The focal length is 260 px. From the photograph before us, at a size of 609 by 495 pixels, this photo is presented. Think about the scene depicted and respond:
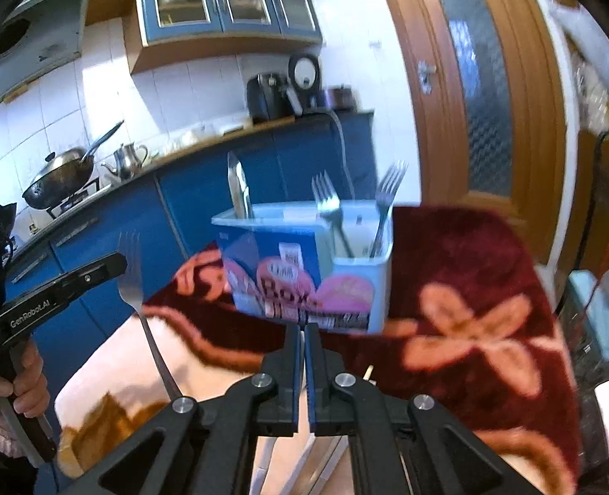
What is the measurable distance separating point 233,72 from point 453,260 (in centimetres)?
149.8

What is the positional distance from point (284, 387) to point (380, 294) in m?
0.17

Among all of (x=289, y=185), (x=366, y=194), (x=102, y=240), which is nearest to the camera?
(x=102, y=240)

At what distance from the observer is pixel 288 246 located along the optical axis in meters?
0.21

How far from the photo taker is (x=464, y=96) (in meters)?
0.92

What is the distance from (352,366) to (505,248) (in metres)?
0.28

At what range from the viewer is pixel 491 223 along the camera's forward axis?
13.75 inches

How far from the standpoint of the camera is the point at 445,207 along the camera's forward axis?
438mm

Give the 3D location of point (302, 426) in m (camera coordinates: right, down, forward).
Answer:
(-0.001, 0.136, 0.159)

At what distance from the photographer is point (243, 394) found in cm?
6.5

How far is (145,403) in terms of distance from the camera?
19.0cm

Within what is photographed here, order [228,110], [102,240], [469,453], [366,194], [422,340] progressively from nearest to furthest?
[469,453] → [422,340] → [102,240] → [228,110] → [366,194]

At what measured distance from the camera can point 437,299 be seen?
0.824 feet

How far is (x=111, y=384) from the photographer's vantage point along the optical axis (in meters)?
0.21

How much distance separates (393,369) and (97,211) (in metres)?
0.76

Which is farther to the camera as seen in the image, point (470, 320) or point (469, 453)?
point (470, 320)

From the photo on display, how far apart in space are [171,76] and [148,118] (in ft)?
0.88

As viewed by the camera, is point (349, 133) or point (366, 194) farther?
point (366, 194)

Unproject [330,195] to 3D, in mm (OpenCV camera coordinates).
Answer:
(27, -55, 265)

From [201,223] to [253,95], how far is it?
30.23 inches

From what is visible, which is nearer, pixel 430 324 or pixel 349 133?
pixel 430 324

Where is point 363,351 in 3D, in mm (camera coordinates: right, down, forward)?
(54, 93, 213)

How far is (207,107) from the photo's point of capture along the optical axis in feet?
3.78
